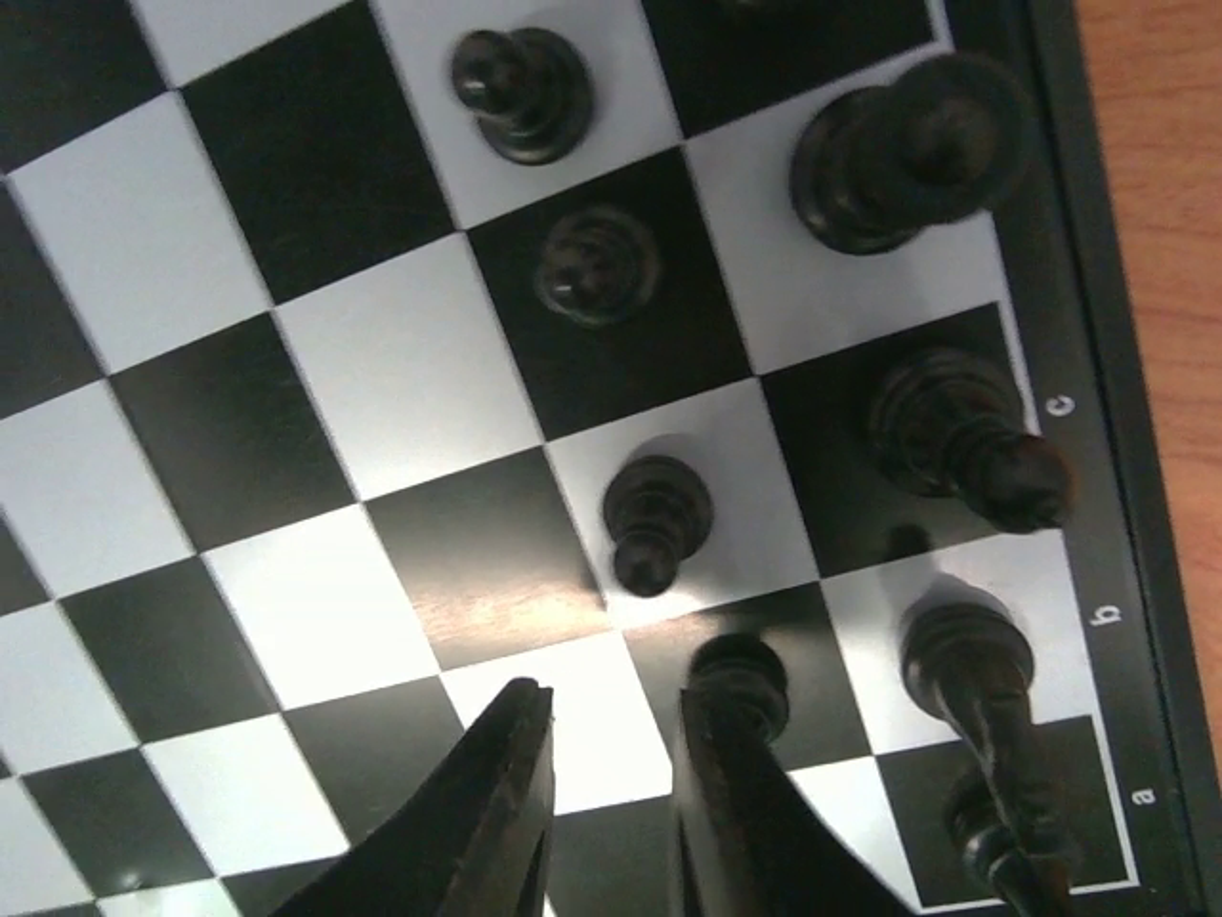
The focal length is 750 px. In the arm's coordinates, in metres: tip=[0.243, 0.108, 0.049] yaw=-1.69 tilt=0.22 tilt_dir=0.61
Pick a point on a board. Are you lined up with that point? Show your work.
Board: at (312, 453)
Spot straight below the gripper: (642, 637)
Gap right in the picture: about -0.051 m
Gap up in the picture: about 0.027 m
Picture right, in the arm's axes = (cos(yaw), sin(yaw)) = (cos(-1.69), sin(-1.69)) = (-0.119, -0.993)
Picture up, in the arm's axes = (-sin(yaw), cos(yaw)) = (0.993, -0.119)
Move = gap right * picture right + gap up * picture up = -0.051 * (-0.119, -0.993) + 0.027 * (0.993, -0.119) = (0.033, 0.047) m
New position = tip + move = (0.243, 0.108) + (0.033, 0.047) = (0.276, 0.155) m
Length of the move = sqrt(0.033^2 + 0.047^2) = 0.057 m
Lined up (within 0.02 m)? 0.057 >= 0.02, so no
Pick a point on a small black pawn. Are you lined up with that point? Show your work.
Small black pawn: at (655, 505)
Spot straight below the gripper: (642, 637)
Gap right in the picture: about 0.003 m
Gap up in the picture: about 0.026 m
Picture right, in the arm's axes = (cos(yaw), sin(yaw)) = (cos(-1.69), sin(-1.69)) = (-0.119, -0.993)
Picture up, in the arm's axes = (-sin(yaw), cos(yaw)) = (0.993, -0.119)
Move = gap right * picture right + gap up * picture up = 0.003 * (-0.119, -0.993) + 0.026 * (0.993, -0.119) = (0.025, -0.006) m
New position = tip + move = (0.243, 0.108) + (0.025, -0.006) = (0.268, 0.102) m
Length of the move = sqrt(0.025^2 + (-0.006)^2) = 0.026 m
Lined up (within 0.02 m)? 0.026 >= 0.02, so no
